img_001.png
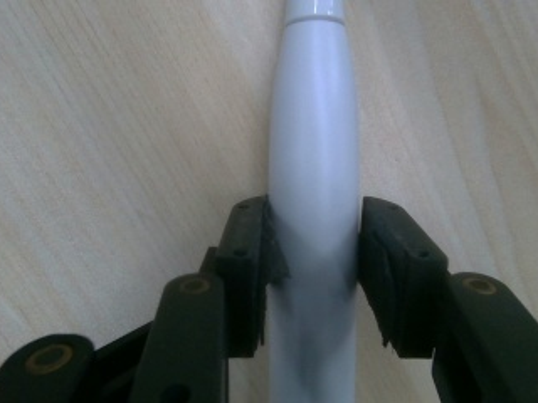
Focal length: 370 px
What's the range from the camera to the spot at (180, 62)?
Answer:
About 4.3 in from the camera.
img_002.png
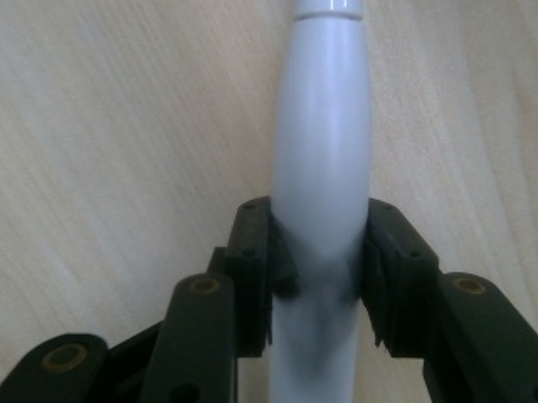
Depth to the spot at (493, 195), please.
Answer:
4.7 in, roughly.
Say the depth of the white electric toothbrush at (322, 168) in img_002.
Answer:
About 3.2 in.
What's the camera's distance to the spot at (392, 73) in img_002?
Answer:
Depth: 4.4 in.
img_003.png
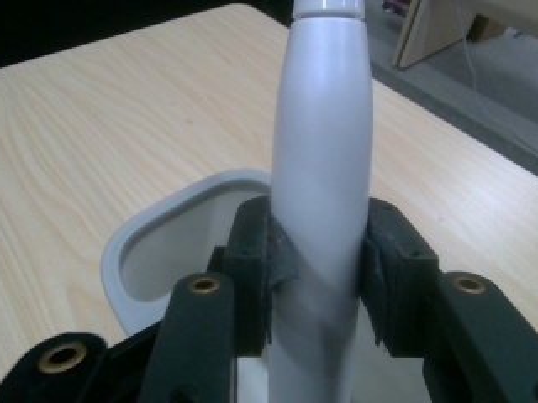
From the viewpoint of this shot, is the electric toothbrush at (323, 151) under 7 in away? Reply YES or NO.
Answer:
YES
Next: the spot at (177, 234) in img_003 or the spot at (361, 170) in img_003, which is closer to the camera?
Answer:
Going with the spot at (361, 170) in img_003.
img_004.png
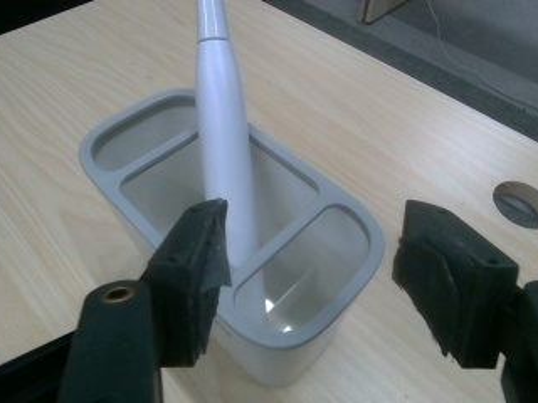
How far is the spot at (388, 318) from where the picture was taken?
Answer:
I'd estimate 9.6 in.
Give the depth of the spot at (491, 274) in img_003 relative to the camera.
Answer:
I'd say 9.9 in.
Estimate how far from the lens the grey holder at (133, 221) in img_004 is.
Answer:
Looks like 6.1 in.
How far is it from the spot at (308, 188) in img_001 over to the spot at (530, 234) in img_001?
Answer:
Estimated: 3.6 in.
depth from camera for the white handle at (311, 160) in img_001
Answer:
3.3 in or so.
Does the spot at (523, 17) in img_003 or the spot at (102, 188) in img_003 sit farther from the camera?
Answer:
Probably the spot at (523, 17) in img_003.
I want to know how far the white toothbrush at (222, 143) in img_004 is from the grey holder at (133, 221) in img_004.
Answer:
Close to 2.1 in.
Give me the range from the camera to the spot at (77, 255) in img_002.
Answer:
About 5.0 in from the camera.
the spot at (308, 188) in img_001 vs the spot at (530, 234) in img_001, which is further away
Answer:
The spot at (530, 234) in img_001 is further away.
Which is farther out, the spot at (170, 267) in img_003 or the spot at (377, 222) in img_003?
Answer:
The spot at (170, 267) in img_003 lies farther out.
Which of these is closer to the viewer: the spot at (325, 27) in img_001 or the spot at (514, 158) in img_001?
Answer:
I'd say the spot at (325, 27) in img_001.
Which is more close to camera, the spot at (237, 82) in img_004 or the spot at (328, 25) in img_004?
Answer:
Looks like the spot at (237, 82) in img_004.
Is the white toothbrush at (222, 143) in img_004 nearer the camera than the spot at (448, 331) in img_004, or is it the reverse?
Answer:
The spot at (448, 331) in img_004 is nearer.
